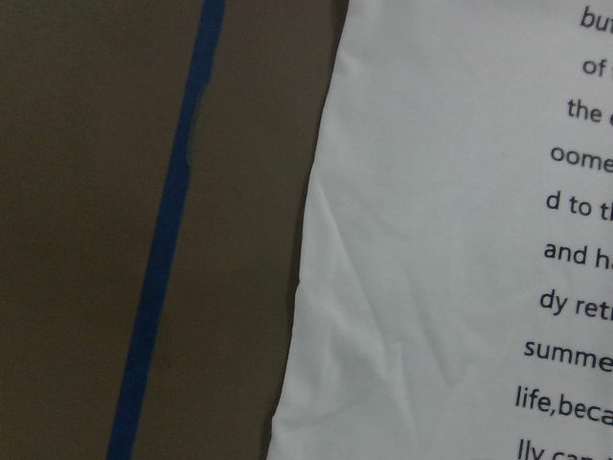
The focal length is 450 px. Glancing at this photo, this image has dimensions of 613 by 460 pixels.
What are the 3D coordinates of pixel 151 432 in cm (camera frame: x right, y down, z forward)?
(-6.4, 8.2, 18.3)

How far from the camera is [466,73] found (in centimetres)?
19.9

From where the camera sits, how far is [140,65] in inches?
7.52

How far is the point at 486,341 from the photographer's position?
194 millimetres

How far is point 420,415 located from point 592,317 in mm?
87

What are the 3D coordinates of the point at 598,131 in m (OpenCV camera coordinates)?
(0.132, -0.046, 0.202)

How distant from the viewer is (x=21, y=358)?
181 mm

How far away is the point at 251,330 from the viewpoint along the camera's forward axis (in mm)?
189

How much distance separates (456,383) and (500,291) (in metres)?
0.044

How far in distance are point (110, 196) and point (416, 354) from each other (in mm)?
146

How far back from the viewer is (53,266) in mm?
184

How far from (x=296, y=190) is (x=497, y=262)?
9.4 centimetres

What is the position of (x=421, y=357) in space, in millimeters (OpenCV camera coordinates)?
(50, 54, 193)

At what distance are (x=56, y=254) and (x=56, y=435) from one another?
7.3 centimetres

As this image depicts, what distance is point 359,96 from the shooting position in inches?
7.68

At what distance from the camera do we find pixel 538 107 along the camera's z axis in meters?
0.200

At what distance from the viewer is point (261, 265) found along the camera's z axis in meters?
0.190
